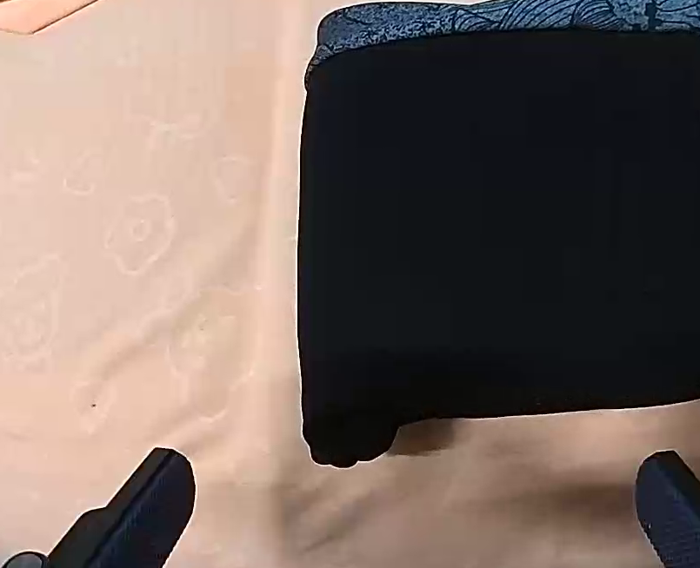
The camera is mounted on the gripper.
the point at x=140, y=373 depth ... 29.4 cm
depth at the point at x=491, y=63 ... 20.9 cm
greater camera distance (the point at x=70, y=258, the point at x=502, y=108) ... the point at x=70, y=258
the point at x=318, y=398 range from camera ... 20.1 cm
the point at x=549, y=60 camera range ... 20.4 cm
